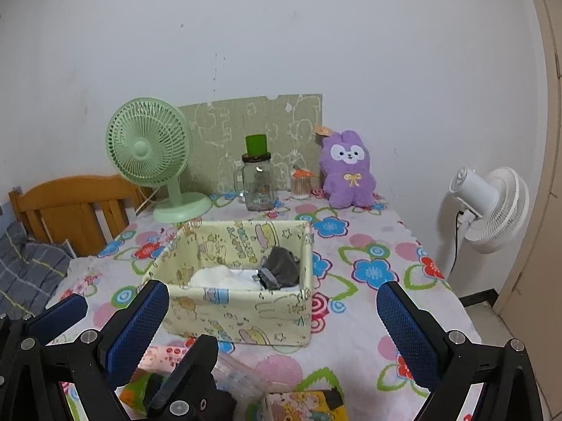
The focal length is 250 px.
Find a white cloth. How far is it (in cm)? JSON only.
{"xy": [216, 278], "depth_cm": 35.8}
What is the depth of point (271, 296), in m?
0.235
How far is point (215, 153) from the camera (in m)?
0.722
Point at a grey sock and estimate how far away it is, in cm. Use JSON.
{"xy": [280, 267], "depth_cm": 34.7}
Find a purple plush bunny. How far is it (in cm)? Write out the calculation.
Position in the image: (350, 170)
Edge pixels: (322, 174), (370, 167)
Size in the image = √((370 - 322)² + (174 - 167)²) = 49 px
Actual size ≈ 12.6 cm
Depth = focal length · actual size / size in the image = 250 · 12.6 / 49 = 64.3 cm
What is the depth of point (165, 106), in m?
0.468
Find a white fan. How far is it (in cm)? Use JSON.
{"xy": [486, 209], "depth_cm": 54.7}
